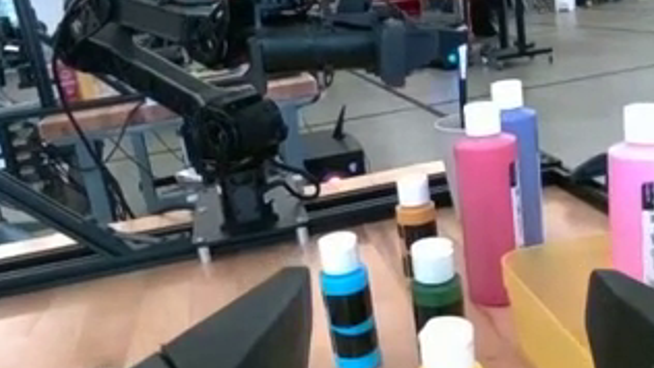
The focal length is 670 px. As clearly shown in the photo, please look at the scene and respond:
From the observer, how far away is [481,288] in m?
0.540

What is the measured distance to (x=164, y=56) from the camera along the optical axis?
80.9cm

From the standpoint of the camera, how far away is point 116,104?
79.41 inches

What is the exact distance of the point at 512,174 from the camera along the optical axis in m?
0.511

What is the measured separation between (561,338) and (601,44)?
5380 millimetres

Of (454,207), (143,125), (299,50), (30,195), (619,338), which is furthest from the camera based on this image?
(143,125)

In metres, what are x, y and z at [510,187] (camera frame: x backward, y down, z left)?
(-0.511, 0.002, -0.142)

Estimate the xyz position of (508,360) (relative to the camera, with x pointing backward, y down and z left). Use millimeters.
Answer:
(-462, 124, -128)

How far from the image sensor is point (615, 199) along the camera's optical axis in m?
0.434

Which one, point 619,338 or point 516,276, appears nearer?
point 619,338

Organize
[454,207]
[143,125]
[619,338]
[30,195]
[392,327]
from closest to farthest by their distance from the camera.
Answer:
[619,338] < [392,327] < [30,195] < [454,207] < [143,125]

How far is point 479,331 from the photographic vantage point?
1.657ft

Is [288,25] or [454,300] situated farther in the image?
[288,25]

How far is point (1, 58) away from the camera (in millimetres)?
2175

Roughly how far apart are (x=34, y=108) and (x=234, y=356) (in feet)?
7.172

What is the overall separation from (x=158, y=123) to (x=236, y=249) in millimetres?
1255

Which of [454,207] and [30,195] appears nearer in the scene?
[30,195]

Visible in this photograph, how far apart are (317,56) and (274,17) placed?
0.179 feet

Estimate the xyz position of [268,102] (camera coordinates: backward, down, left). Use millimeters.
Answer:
(-742, -89, 62)

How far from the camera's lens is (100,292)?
0.703 meters

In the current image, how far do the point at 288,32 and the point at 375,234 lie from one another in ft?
0.773

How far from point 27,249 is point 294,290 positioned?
80.6 centimetres

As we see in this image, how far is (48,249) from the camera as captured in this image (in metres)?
0.791
